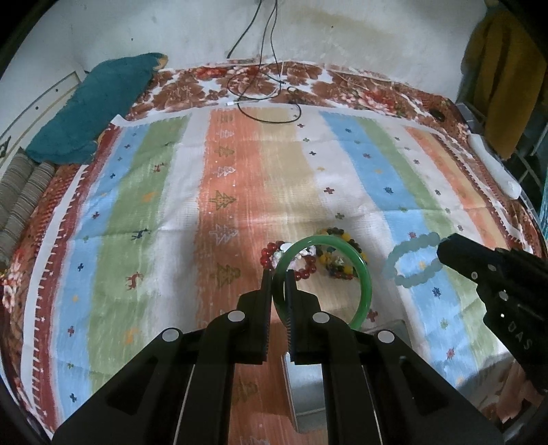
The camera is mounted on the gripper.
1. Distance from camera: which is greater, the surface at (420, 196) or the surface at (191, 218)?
The surface at (420, 196).
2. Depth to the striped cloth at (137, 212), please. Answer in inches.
Around 12.2 inches.
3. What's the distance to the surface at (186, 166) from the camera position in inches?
Around 14.9 inches.
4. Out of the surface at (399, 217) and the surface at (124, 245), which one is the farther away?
The surface at (399, 217).
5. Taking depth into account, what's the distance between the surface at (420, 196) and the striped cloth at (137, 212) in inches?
Around 23.0 inches.
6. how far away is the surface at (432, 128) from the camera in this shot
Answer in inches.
Around 26.8 inches.
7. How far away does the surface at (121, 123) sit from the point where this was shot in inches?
Around 18.2 inches.
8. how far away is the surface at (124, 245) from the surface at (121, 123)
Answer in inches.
Around 18.3 inches.
